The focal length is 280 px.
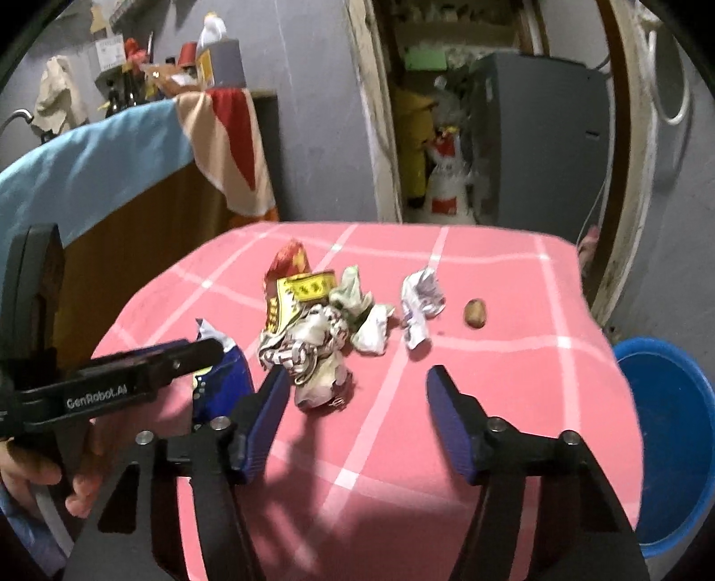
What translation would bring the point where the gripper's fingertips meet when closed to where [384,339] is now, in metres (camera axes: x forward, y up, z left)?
(0.045, 0.009, -0.018)

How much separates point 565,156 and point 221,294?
1.098 meters

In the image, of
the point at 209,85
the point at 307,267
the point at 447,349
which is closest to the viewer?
the point at 447,349

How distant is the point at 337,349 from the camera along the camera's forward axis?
0.524 feet

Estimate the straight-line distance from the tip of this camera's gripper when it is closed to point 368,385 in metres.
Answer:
0.031

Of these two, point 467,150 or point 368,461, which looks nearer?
point 368,461

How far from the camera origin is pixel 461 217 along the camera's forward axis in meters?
1.400

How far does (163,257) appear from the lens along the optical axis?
329 mm

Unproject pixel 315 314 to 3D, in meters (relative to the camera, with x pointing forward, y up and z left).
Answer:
(0.169, -0.011, 0.024)

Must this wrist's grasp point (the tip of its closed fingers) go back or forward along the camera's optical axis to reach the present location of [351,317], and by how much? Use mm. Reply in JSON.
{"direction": "forward", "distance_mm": 50}

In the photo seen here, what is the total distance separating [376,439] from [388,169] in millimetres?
610

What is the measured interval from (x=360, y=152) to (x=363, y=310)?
52.6 cm

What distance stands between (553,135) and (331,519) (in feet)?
3.629

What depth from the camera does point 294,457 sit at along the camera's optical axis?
0.397 feet

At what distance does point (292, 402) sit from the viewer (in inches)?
5.97

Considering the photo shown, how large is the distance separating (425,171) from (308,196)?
0.996 m

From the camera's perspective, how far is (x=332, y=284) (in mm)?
200

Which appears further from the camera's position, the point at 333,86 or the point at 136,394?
the point at 333,86

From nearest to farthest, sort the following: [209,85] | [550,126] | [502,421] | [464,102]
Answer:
[502,421] < [209,85] < [550,126] < [464,102]

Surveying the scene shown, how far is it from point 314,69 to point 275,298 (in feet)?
1.883

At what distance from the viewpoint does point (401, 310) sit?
0.205m

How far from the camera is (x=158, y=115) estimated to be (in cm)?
24.7

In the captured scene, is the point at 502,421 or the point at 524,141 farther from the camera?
the point at 524,141

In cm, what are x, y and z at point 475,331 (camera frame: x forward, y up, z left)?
(17.1, -2.3, -8.1)

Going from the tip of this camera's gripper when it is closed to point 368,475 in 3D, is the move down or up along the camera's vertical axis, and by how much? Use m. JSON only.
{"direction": "down", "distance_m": 0.047}

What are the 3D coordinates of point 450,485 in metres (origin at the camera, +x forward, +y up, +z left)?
(0.097, -0.085, -0.043)

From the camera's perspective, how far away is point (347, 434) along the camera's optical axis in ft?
0.427
